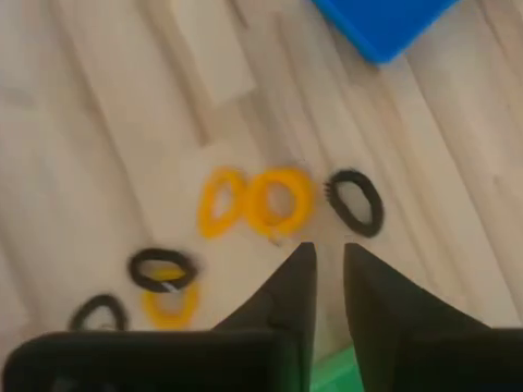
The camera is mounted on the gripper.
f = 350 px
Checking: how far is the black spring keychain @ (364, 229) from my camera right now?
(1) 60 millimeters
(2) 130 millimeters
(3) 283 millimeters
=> 3
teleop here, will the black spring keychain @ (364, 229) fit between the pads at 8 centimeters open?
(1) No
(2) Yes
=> 2
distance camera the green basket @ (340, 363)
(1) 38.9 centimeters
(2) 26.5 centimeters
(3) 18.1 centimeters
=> 2
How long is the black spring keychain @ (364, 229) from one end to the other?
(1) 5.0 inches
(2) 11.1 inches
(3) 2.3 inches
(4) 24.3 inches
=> 3
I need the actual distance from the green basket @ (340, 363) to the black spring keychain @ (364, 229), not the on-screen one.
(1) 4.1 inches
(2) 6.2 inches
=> 1
